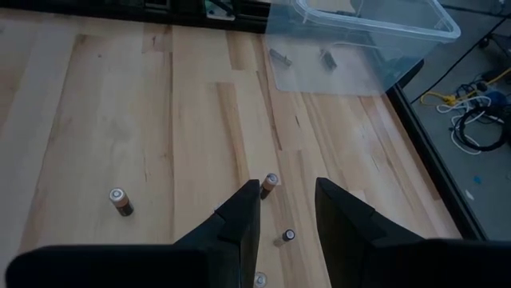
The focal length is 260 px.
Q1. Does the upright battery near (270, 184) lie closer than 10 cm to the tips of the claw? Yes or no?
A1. No.

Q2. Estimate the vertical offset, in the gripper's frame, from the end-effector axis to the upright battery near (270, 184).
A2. 8.4 cm down.

